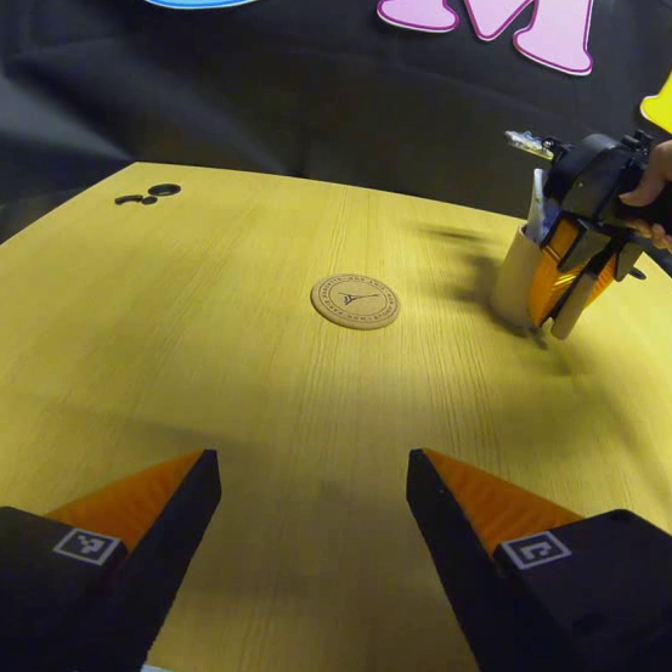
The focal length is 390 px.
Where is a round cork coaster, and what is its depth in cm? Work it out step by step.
Pixel: (354, 299)
Endpoints: (312, 301), (399, 301)
Size in pixels = 399 - 312 = 87 px
Actual size ≈ 8.8 cm
Depth = focal length × actual size / size in pixels = 390 × 8.8 / 87 = 39.4 cm
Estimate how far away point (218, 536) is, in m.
0.172
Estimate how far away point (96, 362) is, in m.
0.270
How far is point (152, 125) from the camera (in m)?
0.576
